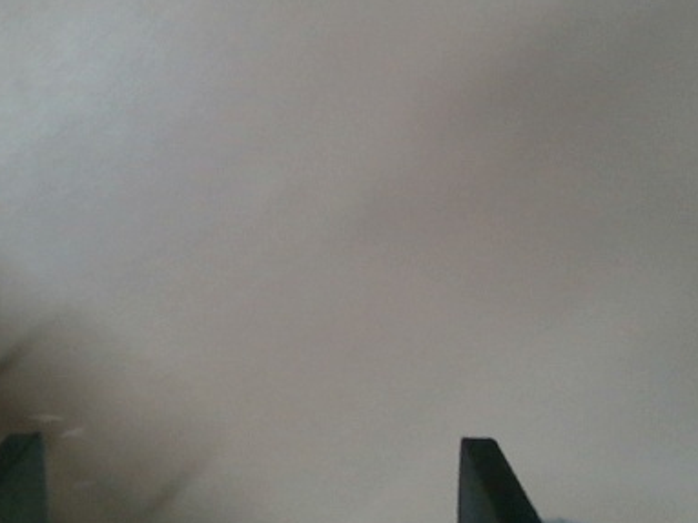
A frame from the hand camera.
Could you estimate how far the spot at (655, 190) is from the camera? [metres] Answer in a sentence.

The spot at (655, 190) lies at roughly 0.523 m from the camera.

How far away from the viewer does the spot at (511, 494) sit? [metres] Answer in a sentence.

From the viewpoint of this photo, the spot at (511, 494) is 0.128 m away.

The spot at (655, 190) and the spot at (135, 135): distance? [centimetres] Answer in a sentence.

A straight line from the spot at (655, 190) to the spot at (135, 135) would be 37.8 cm long.

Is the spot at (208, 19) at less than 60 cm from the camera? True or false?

true

